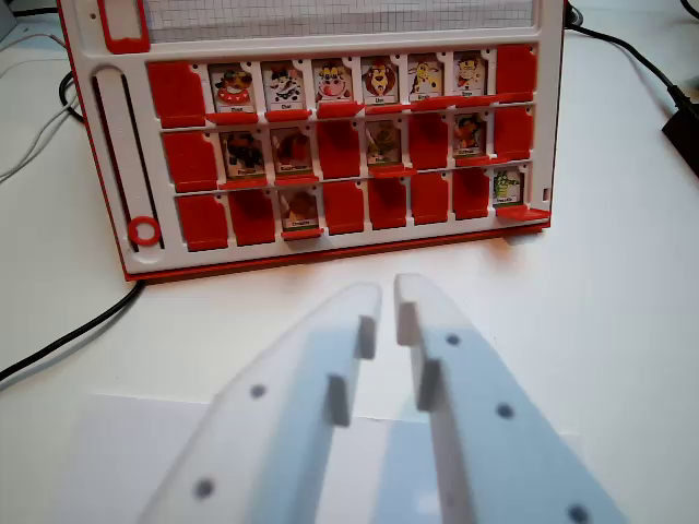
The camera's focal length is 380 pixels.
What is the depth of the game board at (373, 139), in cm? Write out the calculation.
True size ≈ 30.7 cm
Edges: (91, 139), (555, 139)
Size in pixels = 555 − 91 = 464 px
Depth = focal length × true size ÷ size in pixels = 380 × 30.7 ÷ 464 = 25.1 cm
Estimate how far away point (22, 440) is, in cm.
20.7
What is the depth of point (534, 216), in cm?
27.0
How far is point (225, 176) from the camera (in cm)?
24.6
